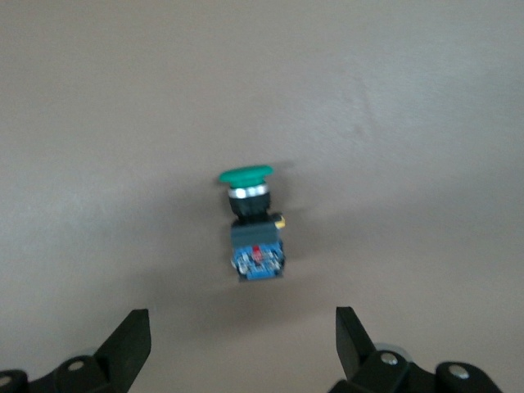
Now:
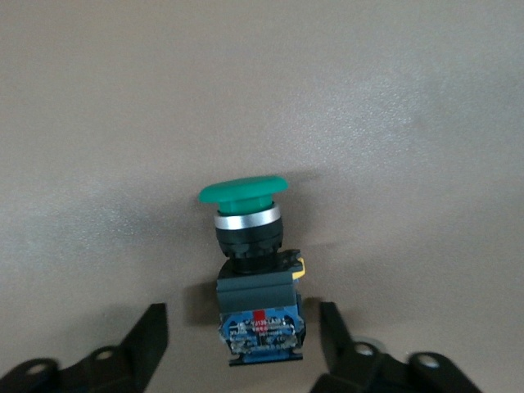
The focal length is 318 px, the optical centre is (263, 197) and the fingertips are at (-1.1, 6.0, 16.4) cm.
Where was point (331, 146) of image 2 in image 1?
[301, 146]
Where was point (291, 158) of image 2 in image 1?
[276, 153]
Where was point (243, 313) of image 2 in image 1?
[246, 248]
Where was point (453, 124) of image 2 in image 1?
[380, 131]
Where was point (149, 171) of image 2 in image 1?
[183, 163]
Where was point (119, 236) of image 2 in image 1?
[164, 205]
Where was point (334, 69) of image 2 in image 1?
[302, 95]
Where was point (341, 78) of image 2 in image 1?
[307, 101]
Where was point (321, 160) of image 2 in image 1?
[295, 155]
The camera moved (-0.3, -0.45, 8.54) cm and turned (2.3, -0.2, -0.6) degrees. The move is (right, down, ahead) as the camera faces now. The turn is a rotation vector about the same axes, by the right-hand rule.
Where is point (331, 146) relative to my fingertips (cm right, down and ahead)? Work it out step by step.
Same point in image 1: (301, 146)
Lens distortion: small
With the camera's turn undone = (301, 146) rotated by (-2.3, 0.2, 0.6) degrees = (302, 159)
Shift in x = 302 - 331 = -29 px
Pixels from centre = 302 - 263 = 39 px
Depth = (focal length * move right - pixels from centre * move ahead) / shift = (318 * (-0.3) - 39 * 8.54) / (-29) = (-95.4 - 333.06) / (-29) = -428.46 / (-29) = 14.8 cm
Right of the camera = (x - centre x) * depth / focal length = (331 - 263) * 14.8 / 318 = 3.2 cm
Down from the camera = (y - centre y) * depth / focal length = (146 - 197) * 14.8 / 318 = -2.4 cm
From the fingertips = (right, down, depth) - fingertips = (3.2, -2.4, 14.8) - (-1.1, 6.0, 16.4) = (4.3, -8.4, -1.6) cm
Between the fingers? no
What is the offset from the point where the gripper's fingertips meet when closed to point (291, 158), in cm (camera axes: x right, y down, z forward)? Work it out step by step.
Same point in image 1: (276, 153)
Lens distortion: small
With the camera's turn undone = (276, 153) rotated by (-2.3, 0.2, 0.6) degrees = (277, 166)
Shift in x = 277 - 291 = -14 px
Pixels from centre = 277 - 263 = 14 px
Depth = (focal length * move right - pixels from centre * move ahead) / shift = (318 * (-0.3) - 14 * 8.54) / (-14) = (-95.4 - 119.56) / (-14) = -214.96 / (-14) = 15.4 cm
Right of the camera = (x - centre x) * depth / focal length = (291 - 263) * 15.4 / 318 = 1.4 cm
Down from the camera = (y - centre y) * depth / focal length = (158 - 197) * 15.4 / 318 = -1.9 cm
From the fingertips = (right, down, depth) - fingertips = (1.4, -1.9, 15.4) - (-1.1, 6.0, 16.4) = (2.5, -7.9, -1.0) cm
Between the fingers? no
